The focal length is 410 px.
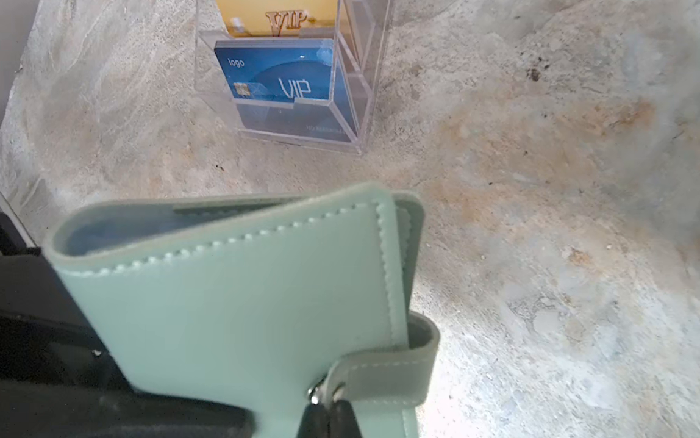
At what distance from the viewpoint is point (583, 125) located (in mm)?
197

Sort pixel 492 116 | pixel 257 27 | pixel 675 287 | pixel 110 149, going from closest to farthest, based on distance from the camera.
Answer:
1. pixel 675 287
2. pixel 492 116
3. pixel 257 27
4. pixel 110 149

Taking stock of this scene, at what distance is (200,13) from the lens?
30.9 centimetres

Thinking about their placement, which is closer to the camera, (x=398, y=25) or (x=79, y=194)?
(x=398, y=25)

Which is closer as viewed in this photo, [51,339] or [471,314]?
[51,339]

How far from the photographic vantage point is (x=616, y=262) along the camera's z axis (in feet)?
0.63

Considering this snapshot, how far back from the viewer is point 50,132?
1.360ft

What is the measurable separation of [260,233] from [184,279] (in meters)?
0.02

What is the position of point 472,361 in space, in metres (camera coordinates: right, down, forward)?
(0.060, 0.066, 0.217)

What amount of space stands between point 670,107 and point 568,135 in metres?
0.04

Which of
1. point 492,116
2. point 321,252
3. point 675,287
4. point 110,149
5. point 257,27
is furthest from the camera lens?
point 110,149

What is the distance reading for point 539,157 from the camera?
20.5cm

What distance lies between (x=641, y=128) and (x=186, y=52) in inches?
12.12

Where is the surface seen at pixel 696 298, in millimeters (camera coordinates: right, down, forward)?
(139, 29, 180)

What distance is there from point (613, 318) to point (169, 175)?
30.6 centimetres

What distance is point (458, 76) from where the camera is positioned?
8.75 inches

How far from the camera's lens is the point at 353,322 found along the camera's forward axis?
0.09m

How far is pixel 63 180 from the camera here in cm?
39.9

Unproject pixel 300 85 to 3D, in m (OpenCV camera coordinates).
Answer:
(-0.029, -0.071, 0.229)

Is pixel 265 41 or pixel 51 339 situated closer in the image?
pixel 51 339

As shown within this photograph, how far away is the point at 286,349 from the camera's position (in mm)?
97

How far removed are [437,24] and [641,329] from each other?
168 millimetres

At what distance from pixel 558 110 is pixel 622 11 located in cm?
4.8
